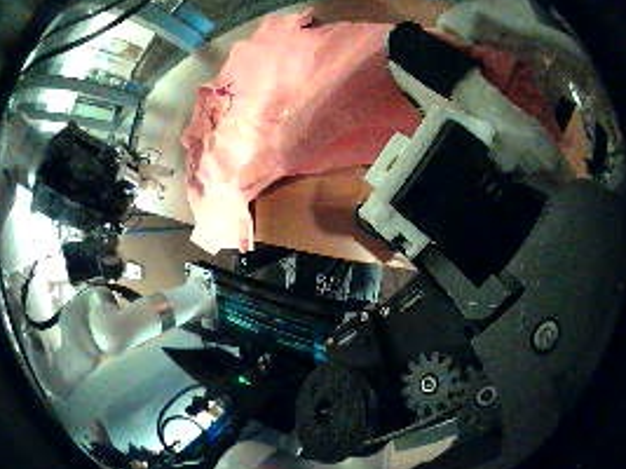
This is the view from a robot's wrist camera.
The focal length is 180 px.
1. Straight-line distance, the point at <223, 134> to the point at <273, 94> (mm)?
132 mm
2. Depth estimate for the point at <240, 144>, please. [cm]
29.7 cm
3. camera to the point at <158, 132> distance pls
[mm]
425 mm
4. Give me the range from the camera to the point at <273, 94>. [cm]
25.2 cm
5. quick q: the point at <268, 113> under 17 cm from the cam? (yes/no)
no
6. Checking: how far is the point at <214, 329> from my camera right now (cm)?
45.0 cm
